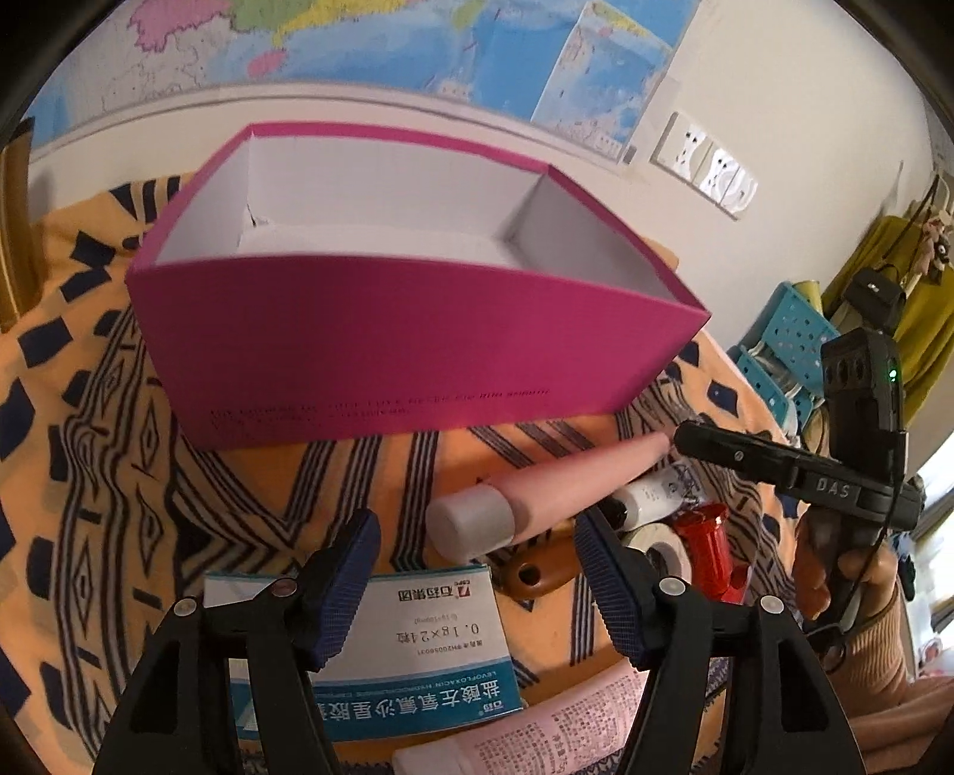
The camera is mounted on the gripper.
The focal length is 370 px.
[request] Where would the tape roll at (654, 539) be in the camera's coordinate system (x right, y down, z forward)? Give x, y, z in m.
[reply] 0.097, 0.066, 0.179
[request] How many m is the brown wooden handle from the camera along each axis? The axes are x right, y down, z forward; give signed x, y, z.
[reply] 0.028, 0.067, 0.154
